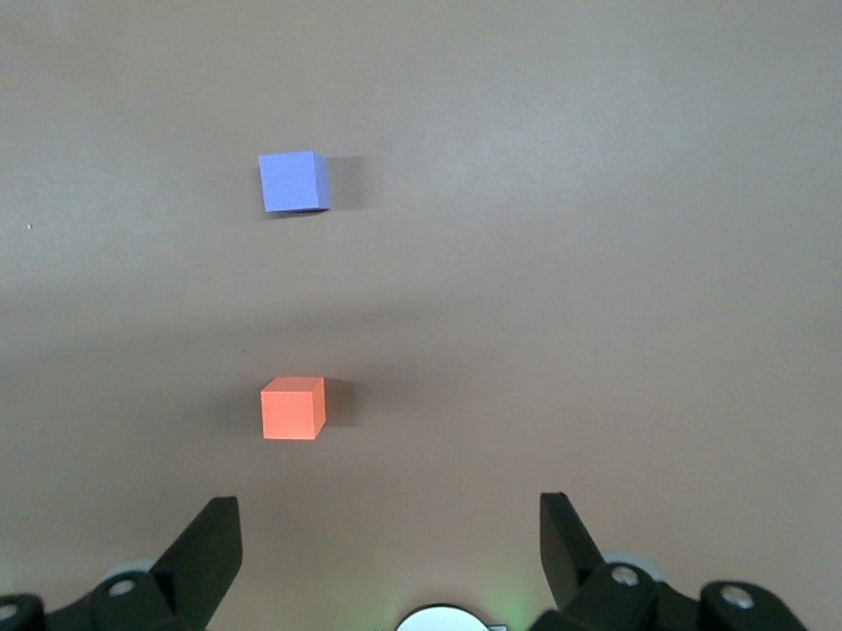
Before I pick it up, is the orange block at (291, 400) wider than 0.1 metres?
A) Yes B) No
B
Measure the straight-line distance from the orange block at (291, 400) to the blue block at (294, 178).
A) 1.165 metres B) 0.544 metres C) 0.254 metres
C
